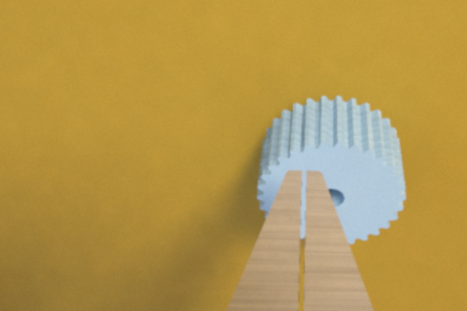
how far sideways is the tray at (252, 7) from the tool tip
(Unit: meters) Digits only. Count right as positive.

-0.012

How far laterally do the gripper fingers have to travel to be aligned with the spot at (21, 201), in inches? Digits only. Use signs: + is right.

-3.2

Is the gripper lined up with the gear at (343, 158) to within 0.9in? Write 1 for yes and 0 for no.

1

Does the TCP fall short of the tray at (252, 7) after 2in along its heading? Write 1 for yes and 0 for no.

0

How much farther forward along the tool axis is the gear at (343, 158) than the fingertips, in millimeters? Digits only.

13

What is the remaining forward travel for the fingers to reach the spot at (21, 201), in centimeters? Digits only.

3.1

